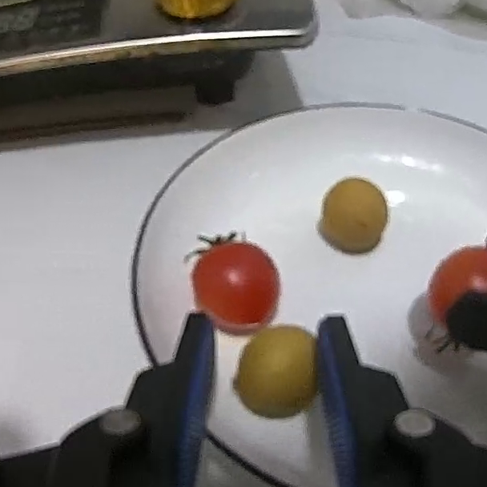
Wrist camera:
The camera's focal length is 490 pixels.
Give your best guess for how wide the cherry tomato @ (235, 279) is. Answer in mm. 27 mm
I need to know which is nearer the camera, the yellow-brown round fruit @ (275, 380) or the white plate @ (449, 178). the yellow-brown round fruit
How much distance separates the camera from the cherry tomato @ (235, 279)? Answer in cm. 14.7 cm
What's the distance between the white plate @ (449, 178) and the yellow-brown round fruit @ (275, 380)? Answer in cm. 12.9 cm
